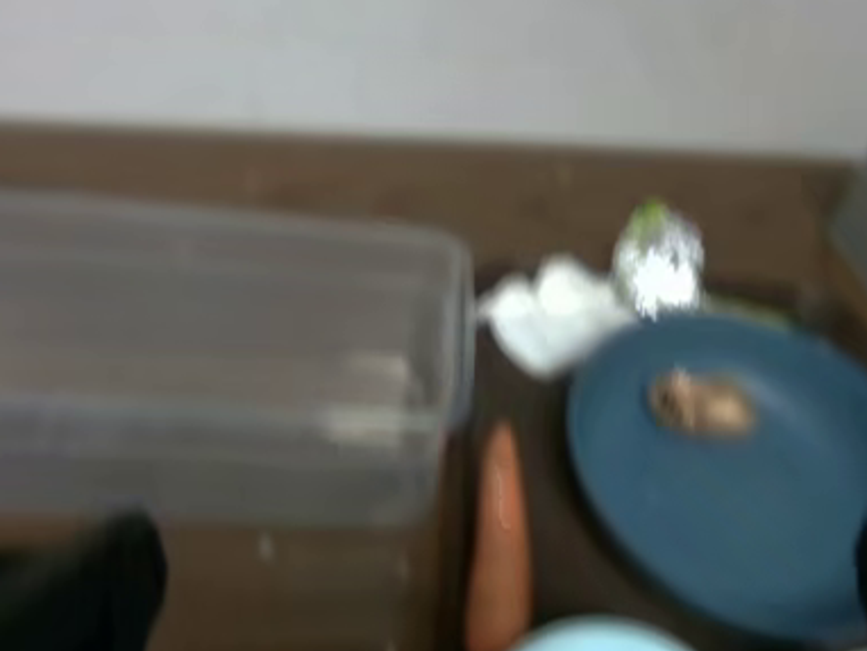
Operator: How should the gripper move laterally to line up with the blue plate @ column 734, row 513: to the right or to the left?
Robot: right
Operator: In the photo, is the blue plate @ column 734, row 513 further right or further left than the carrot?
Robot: right
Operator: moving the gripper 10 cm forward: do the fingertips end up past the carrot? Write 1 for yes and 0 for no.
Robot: 0
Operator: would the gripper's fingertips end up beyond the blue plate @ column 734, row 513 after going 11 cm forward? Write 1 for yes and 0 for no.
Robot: 0
